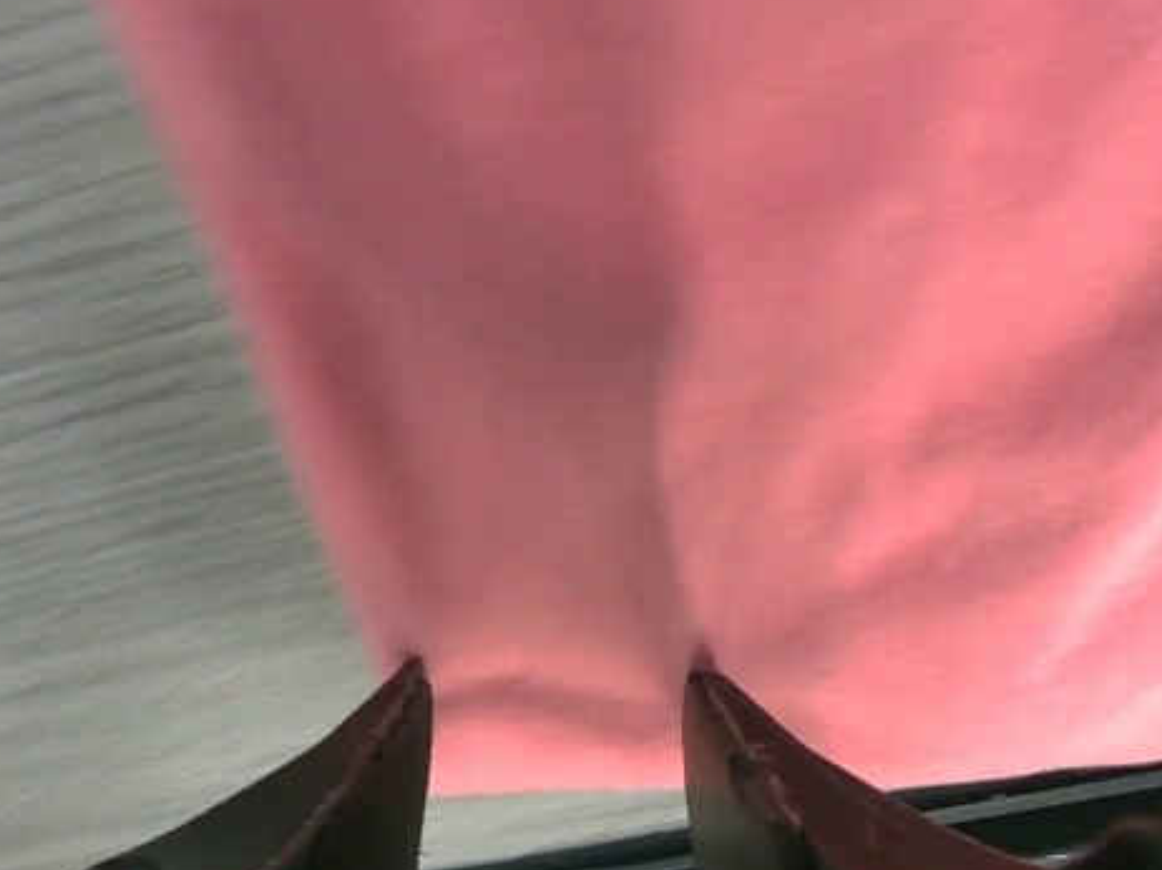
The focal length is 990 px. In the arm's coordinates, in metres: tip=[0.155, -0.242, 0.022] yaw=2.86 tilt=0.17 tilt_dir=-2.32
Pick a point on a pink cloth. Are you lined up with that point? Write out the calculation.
Pink cloth: at (889, 335)
Going straight down, the gripper lands at: (561, 661)
Error right in the picture: about 0.039 m
Error up in the picture: about 0.056 m
Picture right, in the arm's axes = (cos(yaw), sin(yaw)) = (cos(2.86), sin(2.86)) = (-0.961, 0.278)
Picture up, in the arm's axes = (-sin(yaw), cos(yaw)) = (-0.278, -0.961)
Move = error right * picture right + error up * picture up = 0.039 * (-0.961, 0.278) + 0.056 * (-0.278, -0.961) = (-0.053, -0.043) m
New position = tip + move = (0.155, -0.242) + (-0.053, -0.043) = (0.102, -0.285) m
Distance to move = sqrt((-0.053)^2 + (-0.043)^2) = 0.068 m
Lined up (within 0.02 m)? 0.068 >= 0.02, so no
